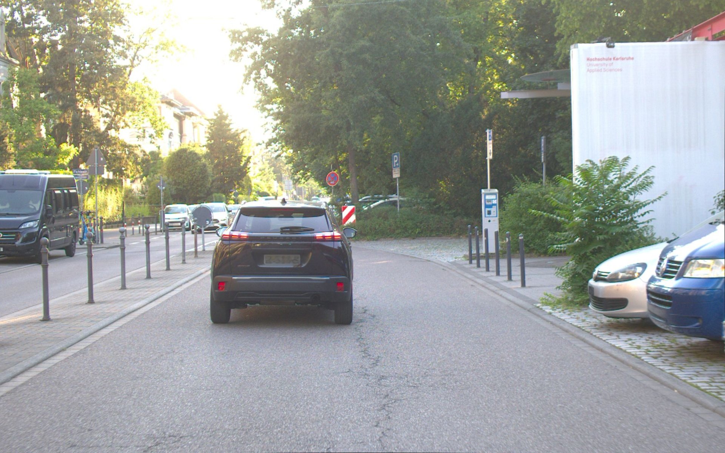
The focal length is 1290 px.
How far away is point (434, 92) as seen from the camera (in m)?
54.9

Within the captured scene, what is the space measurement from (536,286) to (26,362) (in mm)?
12381

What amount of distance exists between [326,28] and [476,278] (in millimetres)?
24494

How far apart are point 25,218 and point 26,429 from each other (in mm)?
27144

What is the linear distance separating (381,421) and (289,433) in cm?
80

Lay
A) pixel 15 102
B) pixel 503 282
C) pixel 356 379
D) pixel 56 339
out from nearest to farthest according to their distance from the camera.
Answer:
1. pixel 356 379
2. pixel 56 339
3. pixel 503 282
4. pixel 15 102

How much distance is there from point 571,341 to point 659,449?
6.33 m

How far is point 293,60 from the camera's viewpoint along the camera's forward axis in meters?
50.7

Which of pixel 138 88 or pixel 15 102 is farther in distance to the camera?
pixel 138 88

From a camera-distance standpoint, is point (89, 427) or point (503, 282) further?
point (503, 282)

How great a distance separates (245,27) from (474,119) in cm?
1008

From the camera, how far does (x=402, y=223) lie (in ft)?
163

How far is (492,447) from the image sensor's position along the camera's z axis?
8189 mm

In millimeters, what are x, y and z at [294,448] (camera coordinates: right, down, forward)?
(-411, 1403, 8077)

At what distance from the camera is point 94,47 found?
3072 inches

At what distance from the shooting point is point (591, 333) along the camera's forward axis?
14.8 metres

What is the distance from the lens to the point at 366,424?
8.97 meters

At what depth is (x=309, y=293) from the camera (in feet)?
49.4

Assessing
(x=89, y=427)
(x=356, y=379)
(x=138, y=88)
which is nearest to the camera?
(x=89, y=427)

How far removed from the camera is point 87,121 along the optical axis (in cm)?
7819

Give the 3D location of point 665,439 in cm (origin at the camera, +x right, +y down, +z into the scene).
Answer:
(198, 140, 840)

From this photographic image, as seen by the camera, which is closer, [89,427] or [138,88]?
[89,427]

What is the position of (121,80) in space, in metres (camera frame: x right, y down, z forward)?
(-14.42, -8.49, 78.28)
